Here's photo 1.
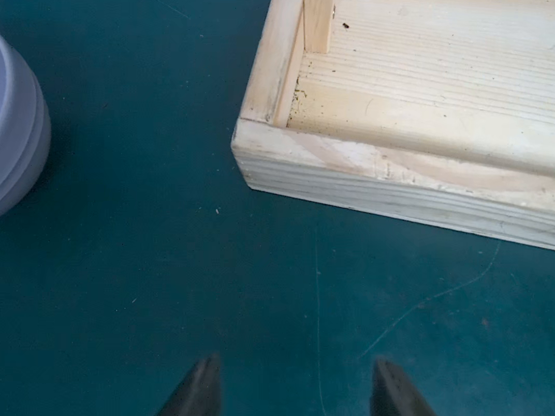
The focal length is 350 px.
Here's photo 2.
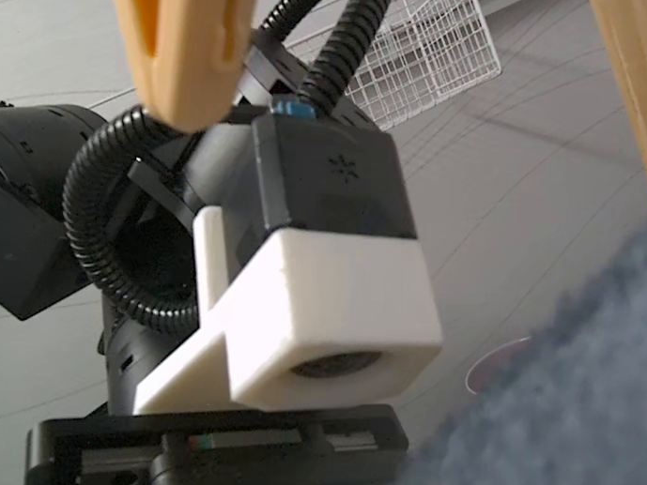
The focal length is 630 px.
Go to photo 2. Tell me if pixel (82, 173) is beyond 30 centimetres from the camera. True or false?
False
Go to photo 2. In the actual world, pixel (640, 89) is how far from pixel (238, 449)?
It's about 35.4 centimetres.
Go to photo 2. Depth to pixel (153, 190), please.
Maybe 19.1 centimetres.
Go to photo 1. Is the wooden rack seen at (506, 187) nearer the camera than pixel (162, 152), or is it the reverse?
the wooden rack seen at (506, 187)
